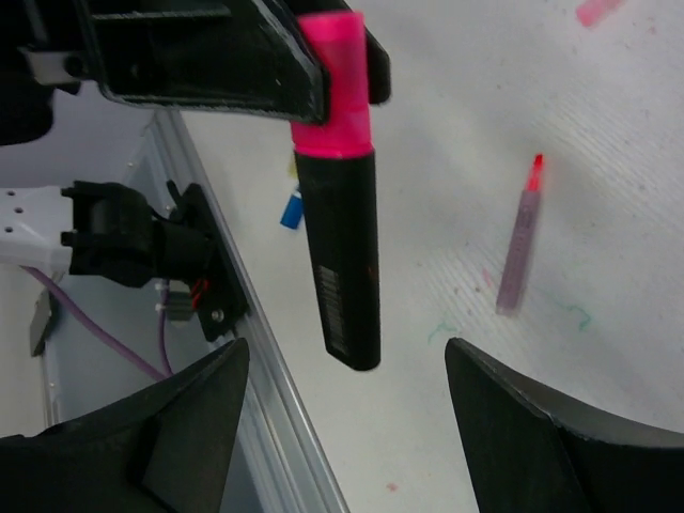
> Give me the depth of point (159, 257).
approximately 42.5 centimeters
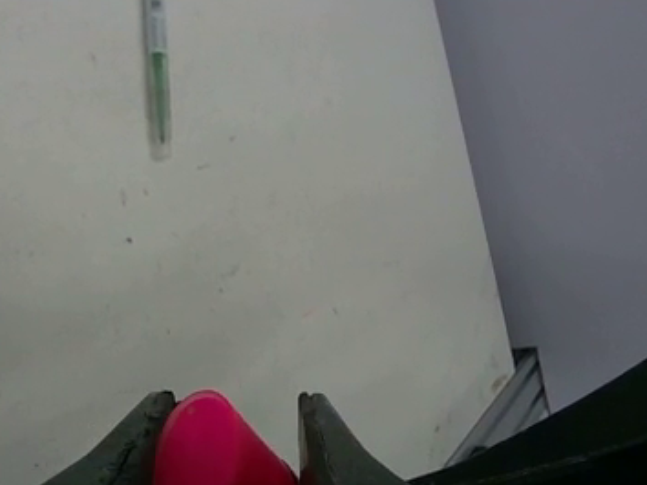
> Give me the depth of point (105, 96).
approximately 33.1 centimeters
